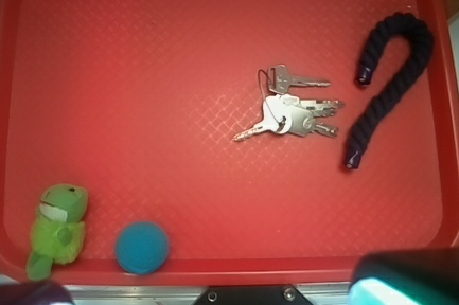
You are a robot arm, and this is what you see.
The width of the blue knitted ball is 4.2 cm.
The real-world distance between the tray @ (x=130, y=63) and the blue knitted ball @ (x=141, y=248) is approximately 16.8 cm.
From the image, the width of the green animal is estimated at 4.1 cm.
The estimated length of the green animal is 6.2 cm.
